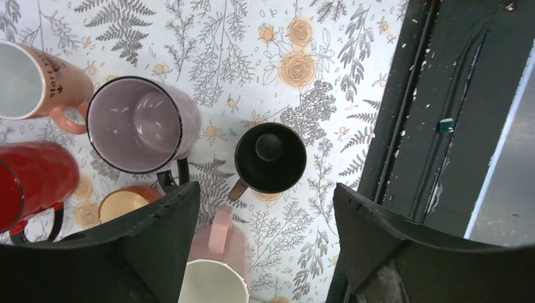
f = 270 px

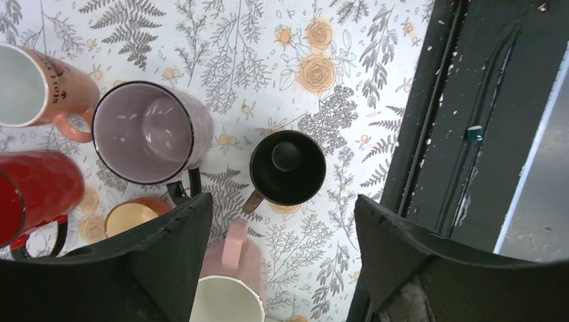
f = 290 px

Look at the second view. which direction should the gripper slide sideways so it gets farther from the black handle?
right
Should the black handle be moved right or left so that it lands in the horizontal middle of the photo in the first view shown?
right
